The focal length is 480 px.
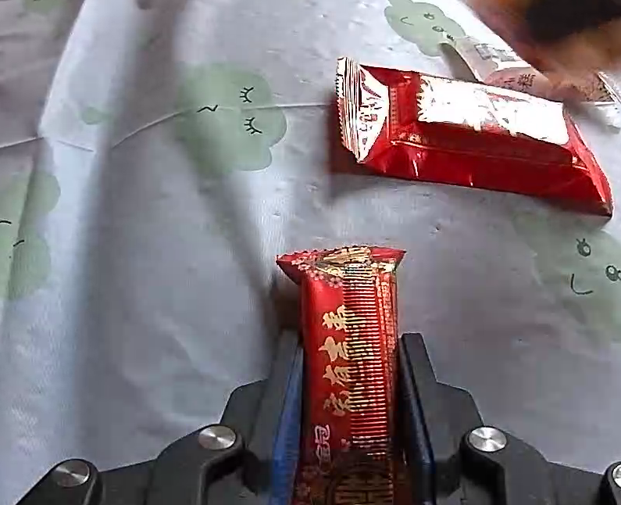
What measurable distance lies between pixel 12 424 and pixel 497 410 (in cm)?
13.7

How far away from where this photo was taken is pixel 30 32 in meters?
0.222

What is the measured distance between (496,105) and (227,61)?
0.119 m

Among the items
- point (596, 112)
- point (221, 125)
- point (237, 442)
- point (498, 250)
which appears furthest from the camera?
point (596, 112)

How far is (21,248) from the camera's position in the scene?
0.478 ft

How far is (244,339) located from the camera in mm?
130

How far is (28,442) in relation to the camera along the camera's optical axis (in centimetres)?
11.1

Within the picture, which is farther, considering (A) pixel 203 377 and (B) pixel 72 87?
(B) pixel 72 87

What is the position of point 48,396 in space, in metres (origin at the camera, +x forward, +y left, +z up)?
(0.119, 0.075, -0.042)

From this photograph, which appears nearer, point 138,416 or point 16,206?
point 138,416

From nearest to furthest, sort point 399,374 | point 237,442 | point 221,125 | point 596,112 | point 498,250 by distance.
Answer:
1. point 237,442
2. point 399,374
3. point 498,250
4. point 221,125
5. point 596,112

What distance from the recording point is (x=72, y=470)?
67mm

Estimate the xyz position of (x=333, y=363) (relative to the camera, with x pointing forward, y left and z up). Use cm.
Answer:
(10.8, -0.5, -2.6)

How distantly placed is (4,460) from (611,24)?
20.9cm

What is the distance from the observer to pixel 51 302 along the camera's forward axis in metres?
0.136

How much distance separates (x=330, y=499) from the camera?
0.097m

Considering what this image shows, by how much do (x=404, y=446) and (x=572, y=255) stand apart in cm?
9.9

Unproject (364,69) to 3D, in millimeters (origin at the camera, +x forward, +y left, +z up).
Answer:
(181, -21, 72)

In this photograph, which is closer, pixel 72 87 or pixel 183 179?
pixel 183 179

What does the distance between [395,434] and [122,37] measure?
9.09 inches

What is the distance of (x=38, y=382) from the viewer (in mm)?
121

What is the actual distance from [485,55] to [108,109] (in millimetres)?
180

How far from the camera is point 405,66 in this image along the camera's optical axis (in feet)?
0.693
